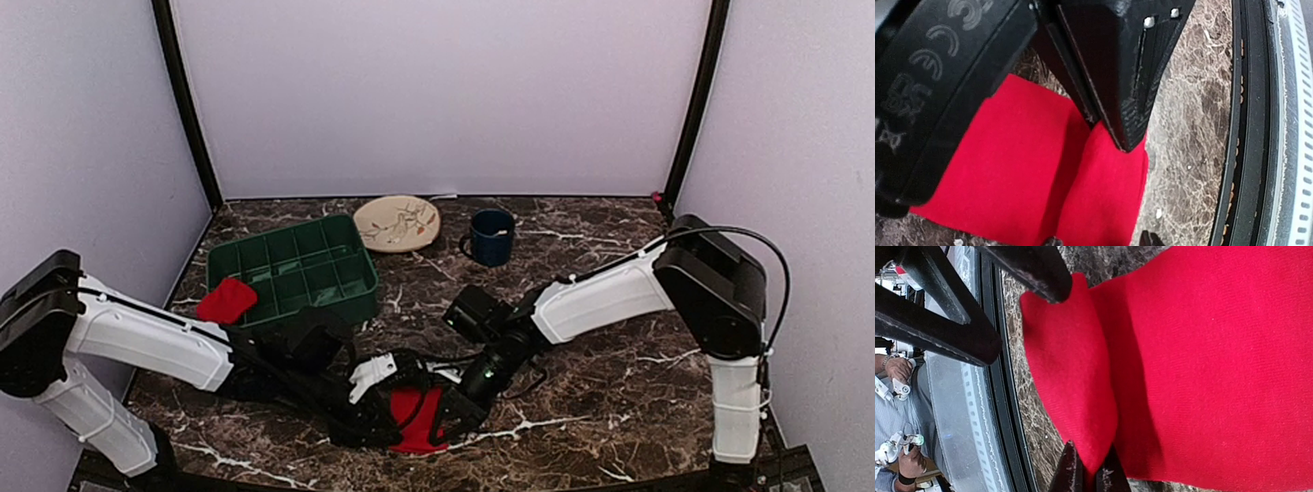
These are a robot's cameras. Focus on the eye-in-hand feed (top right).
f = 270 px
Pointing the fingers straight at the sock at (x=1030, y=164) calls for a shift of 0.03 meters left and 0.01 meters up.
Looking down the gripper's axis, the fingertips are behind the sock at (x=1030, y=164) by 0.04 meters.
